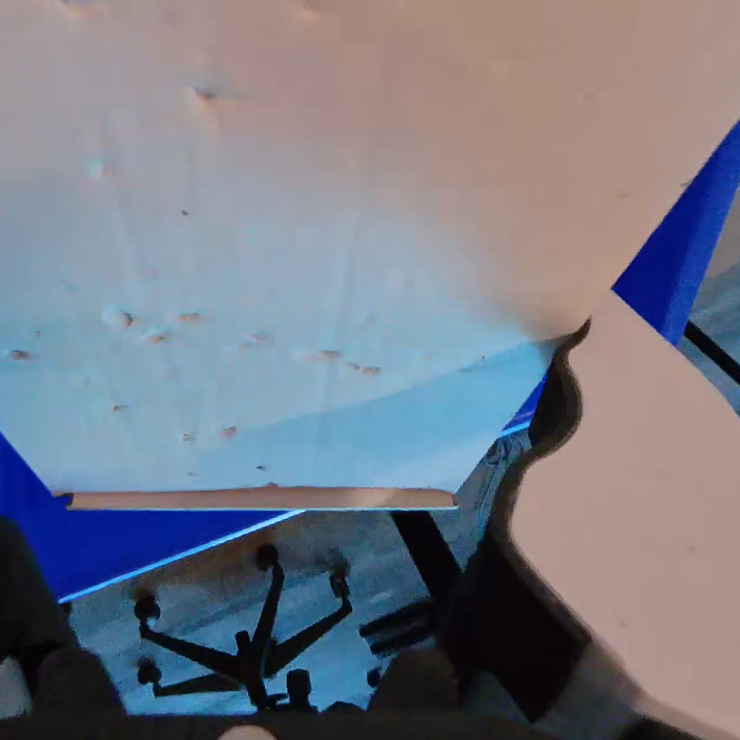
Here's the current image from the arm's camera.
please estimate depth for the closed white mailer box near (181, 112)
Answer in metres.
0.061 metres.

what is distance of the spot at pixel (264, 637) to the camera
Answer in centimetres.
190.7 centimetres.

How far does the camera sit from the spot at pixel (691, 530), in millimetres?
83 millimetres.

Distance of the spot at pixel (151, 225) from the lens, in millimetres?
75 millimetres.

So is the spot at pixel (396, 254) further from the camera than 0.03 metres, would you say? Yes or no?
Yes.

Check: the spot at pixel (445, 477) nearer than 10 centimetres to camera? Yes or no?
No.

